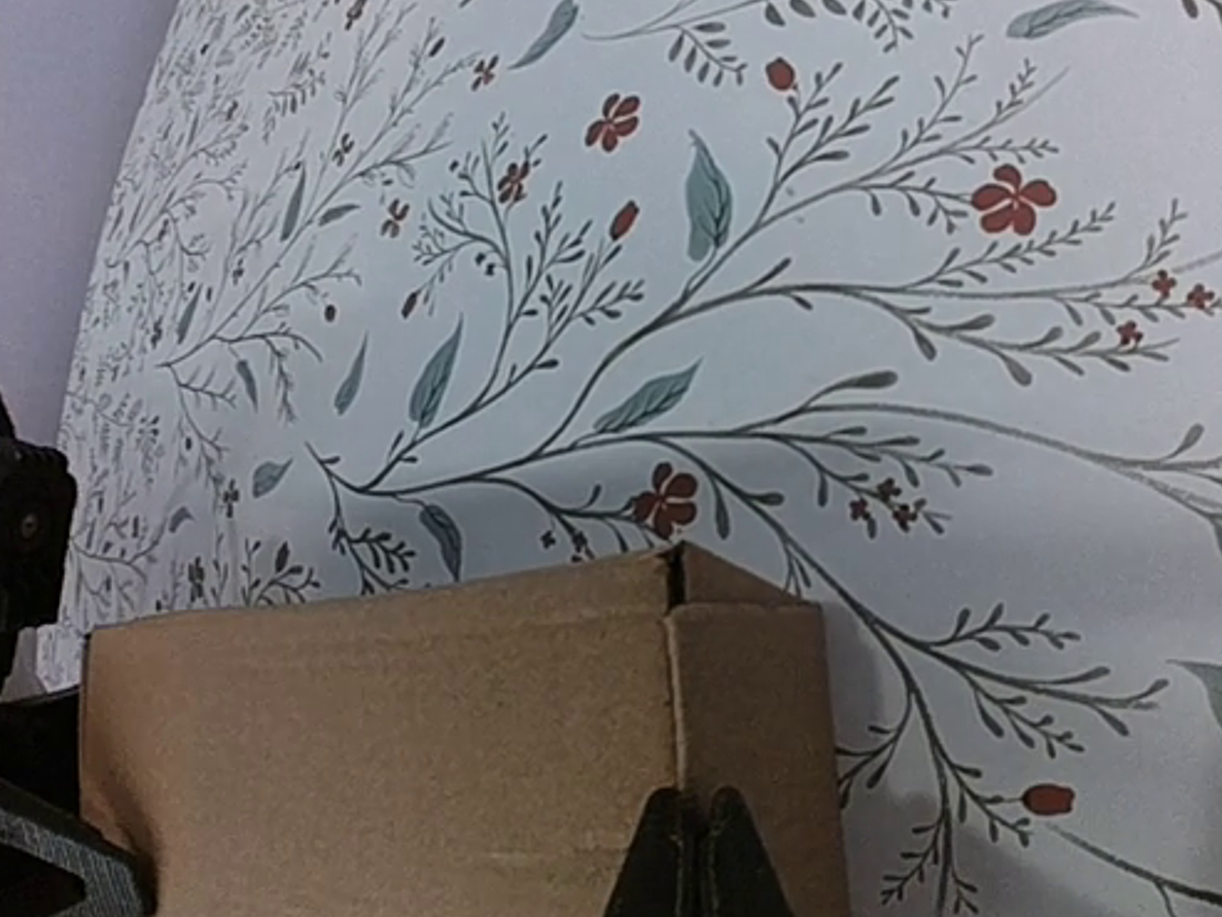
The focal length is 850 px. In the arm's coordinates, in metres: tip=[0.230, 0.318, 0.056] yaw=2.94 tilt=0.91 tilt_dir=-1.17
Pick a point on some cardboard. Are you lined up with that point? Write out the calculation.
Cardboard: pixel (392, 789)
Where the gripper would land if it went straight down: (820, 776)
Gap right in the picture ≈ -0.051 m
Gap up in the picture ≈ -0.002 m
Picture right, in the arm's axes = (cos(yaw), sin(yaw)) = (cos(2.94), sin(2.94)) = (-0.980, 0.200)
Picture up, in the arm's axes = (-sin(yaw), cos(yaw)) = (-0.200, -0.980)
Move = gap right × picture right + gap up × picture up = -0.051 × (-0.980, 0.200) + (-0.002) × (-0.200, -0.980) = (0.050, -0.008) m
New position = tip + move = (0.230, 0.318) + (0.050, -0.008) = (0.280, 0.310) m
Distance to move = √(0.050² + (-0.008)²) = 0.051 m
Lined up (within 0.02 m)? 0.051 ≥ 0.02, so no
